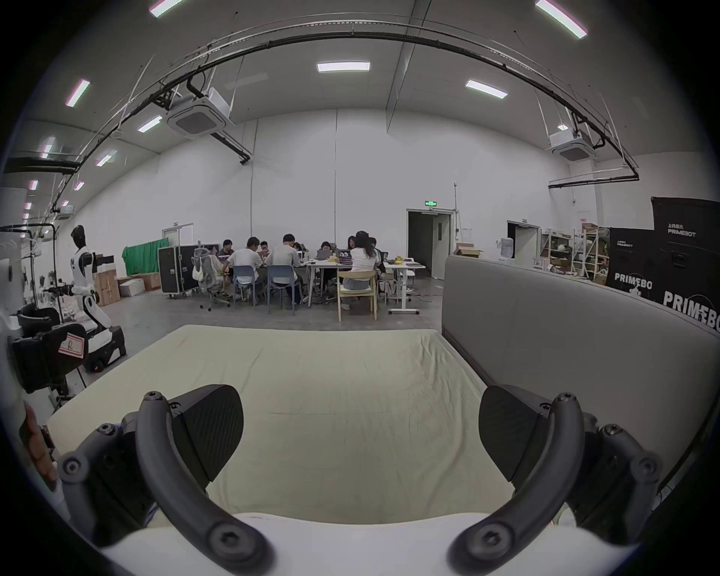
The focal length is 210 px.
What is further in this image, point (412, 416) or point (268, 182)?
point (268, 182)

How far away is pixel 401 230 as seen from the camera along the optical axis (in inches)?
237.68

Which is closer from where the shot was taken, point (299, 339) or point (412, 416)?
point (412, 416)

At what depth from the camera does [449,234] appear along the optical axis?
6.237 meters

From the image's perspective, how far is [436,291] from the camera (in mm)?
5050

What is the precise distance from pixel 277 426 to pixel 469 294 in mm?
1005

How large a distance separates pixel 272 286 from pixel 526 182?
8934 millimetres

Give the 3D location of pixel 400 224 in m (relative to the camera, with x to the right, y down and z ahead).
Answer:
(1.185, -1.886, 5.996)

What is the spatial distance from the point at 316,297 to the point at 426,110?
658.7 centimetres

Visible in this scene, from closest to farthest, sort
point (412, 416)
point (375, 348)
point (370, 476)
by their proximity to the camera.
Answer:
point (370, 476) < point (412, 416) < point (375, 348)

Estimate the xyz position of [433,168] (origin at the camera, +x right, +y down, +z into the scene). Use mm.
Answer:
(2258, -3686, 5653)

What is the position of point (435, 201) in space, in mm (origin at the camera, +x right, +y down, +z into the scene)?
(2286, -2650, 5881)

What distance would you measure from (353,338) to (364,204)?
5.293 m

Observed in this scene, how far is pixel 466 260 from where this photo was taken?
101.4 centimetres

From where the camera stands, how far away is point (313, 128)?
525.9cm

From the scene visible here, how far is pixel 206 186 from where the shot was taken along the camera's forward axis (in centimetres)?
543.4

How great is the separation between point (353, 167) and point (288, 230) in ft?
8.800

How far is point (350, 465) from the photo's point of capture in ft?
1.491

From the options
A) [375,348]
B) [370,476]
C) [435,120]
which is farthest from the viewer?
[435,120]

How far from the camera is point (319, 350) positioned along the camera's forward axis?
44.88 inches

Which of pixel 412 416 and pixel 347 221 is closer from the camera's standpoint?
pixel 412 416

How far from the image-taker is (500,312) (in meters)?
0.707

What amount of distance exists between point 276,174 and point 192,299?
4242 millimetres
